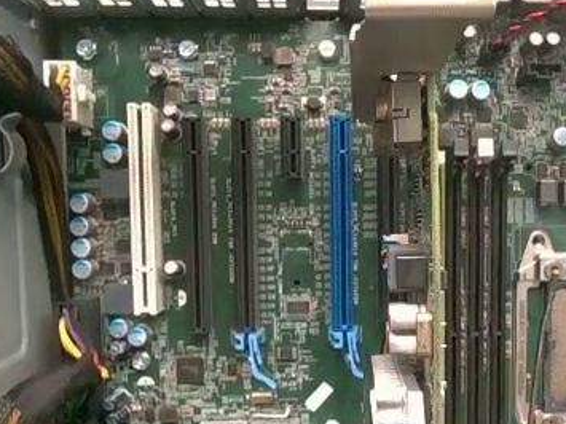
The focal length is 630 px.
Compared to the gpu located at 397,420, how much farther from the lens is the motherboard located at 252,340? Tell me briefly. The gap is 5.3 inches.
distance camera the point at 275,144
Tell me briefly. 10.8 inches or so.
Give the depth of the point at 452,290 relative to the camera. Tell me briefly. Looks like 10.5 inches.
